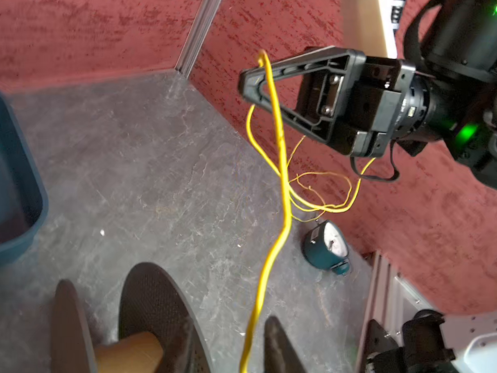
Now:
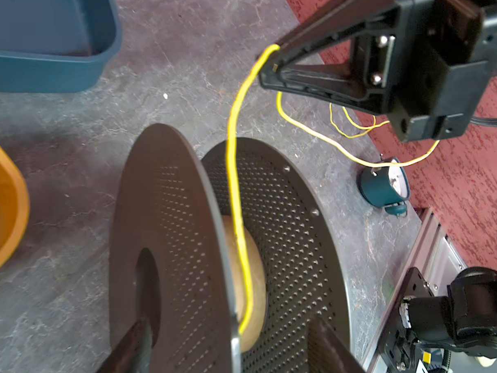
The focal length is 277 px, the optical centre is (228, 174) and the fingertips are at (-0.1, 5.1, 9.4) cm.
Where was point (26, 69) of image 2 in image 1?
out of view
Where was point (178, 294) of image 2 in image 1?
out of view
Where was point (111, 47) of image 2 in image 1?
[40, 216]
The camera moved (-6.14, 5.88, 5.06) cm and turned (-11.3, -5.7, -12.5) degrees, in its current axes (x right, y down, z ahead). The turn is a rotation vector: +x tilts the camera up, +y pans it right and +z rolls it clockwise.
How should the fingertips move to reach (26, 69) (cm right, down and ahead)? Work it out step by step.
In image 1: out of view, so can't triangulate
Depth by eye ≈ 23.3 cm
Right of the camera ≈ -17.1 cm
Down from the camera ≈ -8.3 cm
From the fingertips = (right, down, depth) - fingertips = (-17.1, -8.3, 23.3) - (-0.1, 5.1, 9.4) = (-17.0, -13.4, 13.9) cm
Between the fingers? no
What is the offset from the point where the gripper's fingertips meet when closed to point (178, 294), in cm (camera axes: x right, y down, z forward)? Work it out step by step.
In image 1: out of view, so can't triangulate
Depth by eye ≈ 12.5 cm
Right of the camera ≈ -2.3 cm
Down from the camera ≈ 5.1 cm
From the fingertips = (right, down, depth) - fingertips = (-2.3, 5.1, 12.5) - (-0.1, 5.1, 9.4) = (-2.2, 0.0, 3.1) cm
Between the fingers? no
